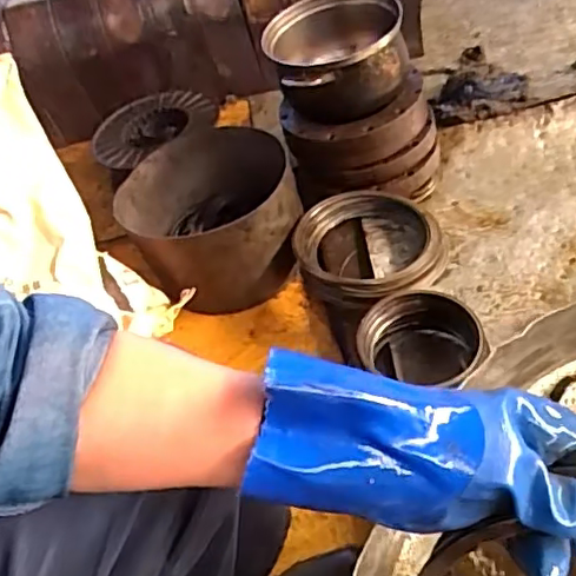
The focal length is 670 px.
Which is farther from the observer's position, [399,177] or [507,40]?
[507,40]

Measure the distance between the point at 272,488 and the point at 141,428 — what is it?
7.4 centimetres

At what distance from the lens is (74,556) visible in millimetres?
406

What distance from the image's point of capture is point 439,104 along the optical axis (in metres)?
1.15

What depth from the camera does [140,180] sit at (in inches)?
43.04

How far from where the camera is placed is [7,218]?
2.852ft

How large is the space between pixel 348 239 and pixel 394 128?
17.9 cm

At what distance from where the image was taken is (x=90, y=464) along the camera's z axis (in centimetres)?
36.4

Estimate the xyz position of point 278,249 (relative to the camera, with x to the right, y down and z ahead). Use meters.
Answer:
(-0.010, -0.059, 0.980)

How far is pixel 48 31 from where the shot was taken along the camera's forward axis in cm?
135.1

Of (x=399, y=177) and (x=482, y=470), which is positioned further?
(x=399, y=177)

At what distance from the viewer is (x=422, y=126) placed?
3.273ft

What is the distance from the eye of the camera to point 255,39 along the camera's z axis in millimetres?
1291

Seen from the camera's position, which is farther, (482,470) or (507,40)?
(507,40)

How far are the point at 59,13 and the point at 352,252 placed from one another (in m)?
0.79

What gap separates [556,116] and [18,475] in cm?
101.9

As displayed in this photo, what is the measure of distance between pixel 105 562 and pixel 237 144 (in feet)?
2.52

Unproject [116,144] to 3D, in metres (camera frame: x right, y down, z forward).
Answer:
(-0.303, -0.261, 1.231)

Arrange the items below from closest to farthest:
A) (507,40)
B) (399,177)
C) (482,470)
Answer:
(482,470) < (399,177) < (507,40)

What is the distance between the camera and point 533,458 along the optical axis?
1.098 ft

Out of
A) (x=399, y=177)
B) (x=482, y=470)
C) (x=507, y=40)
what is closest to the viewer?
(x=482, y=470)

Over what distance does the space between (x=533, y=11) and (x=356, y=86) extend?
73.8cm

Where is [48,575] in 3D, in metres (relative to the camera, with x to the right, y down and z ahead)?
(-0.131, 0.160, 0.406)
